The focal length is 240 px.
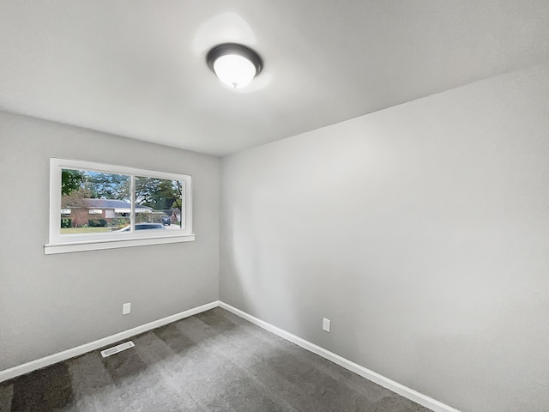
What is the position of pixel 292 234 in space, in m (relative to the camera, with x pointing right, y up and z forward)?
(0.21, -0.32, 2.74)

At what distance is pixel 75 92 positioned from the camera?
1.76 m

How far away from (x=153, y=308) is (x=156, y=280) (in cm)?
34

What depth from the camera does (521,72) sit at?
57.8 inches

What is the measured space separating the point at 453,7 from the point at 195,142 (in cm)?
260

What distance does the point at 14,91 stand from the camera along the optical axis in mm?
1742

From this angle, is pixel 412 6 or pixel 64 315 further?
pixel 64 315

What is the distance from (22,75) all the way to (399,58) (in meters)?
2.32

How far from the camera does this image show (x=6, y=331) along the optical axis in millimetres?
2078

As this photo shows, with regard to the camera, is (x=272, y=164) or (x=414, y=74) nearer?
(x=414, y=74)

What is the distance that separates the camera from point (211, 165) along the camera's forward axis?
3.63m

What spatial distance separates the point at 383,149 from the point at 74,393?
317cm

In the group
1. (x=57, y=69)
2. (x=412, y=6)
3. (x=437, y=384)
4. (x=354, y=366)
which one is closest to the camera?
(x=412, y=6)

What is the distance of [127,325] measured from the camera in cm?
279

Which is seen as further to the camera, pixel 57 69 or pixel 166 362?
pixel 166 362

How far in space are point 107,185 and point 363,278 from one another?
2.87 m

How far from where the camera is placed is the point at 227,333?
288 cm

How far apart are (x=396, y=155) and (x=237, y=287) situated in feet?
8.56

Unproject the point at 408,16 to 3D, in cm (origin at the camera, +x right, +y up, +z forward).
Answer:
(60, 84, 108)

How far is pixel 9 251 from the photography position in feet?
6.88

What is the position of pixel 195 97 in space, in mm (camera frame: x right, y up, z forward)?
(-604, 826, 1852)

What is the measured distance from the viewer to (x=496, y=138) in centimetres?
156

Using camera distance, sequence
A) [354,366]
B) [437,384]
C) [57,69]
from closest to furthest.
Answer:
1. [57,69]
2. [437,384]
3. [354,366]
